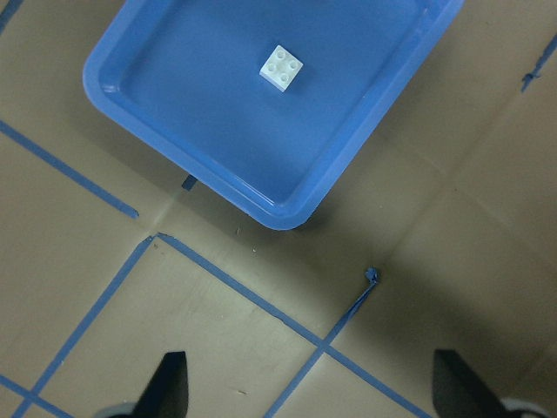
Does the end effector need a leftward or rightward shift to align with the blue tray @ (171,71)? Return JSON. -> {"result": "left"}
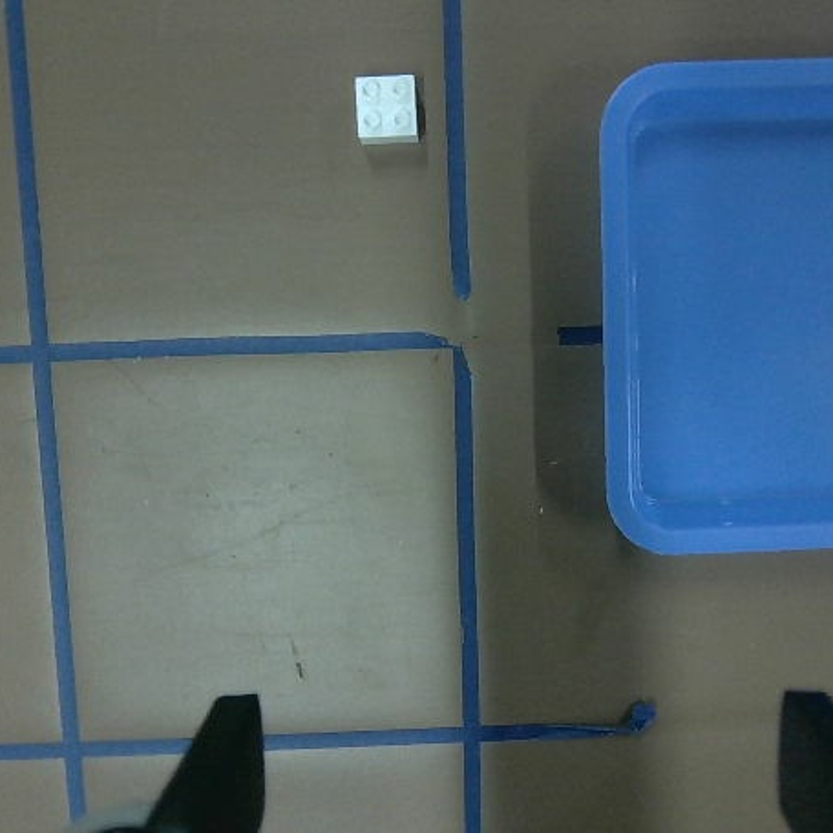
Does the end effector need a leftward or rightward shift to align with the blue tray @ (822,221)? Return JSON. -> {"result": "right"}
